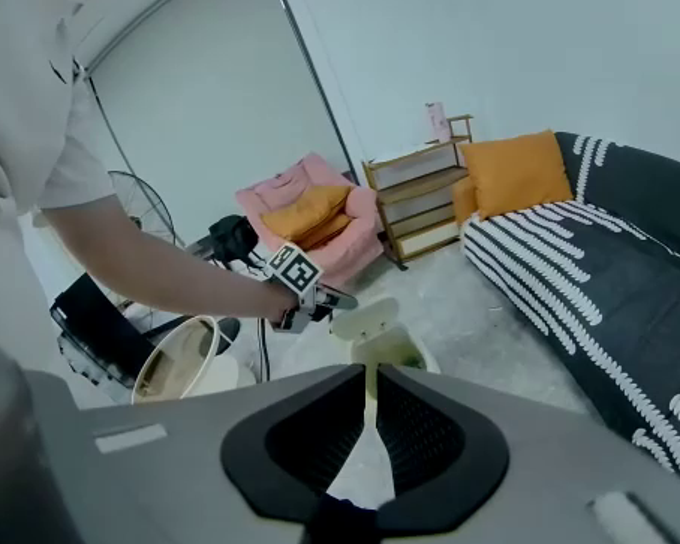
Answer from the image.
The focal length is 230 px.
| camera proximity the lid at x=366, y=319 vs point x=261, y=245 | lid at x=366, y=319 |
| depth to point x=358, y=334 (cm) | 69.2 |
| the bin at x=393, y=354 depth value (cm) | 71.3 |
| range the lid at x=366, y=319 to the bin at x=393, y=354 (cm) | 16.7 |
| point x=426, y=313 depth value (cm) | 111.5 |
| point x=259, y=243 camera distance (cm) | 184.5 |
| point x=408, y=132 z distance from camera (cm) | 131.8 |
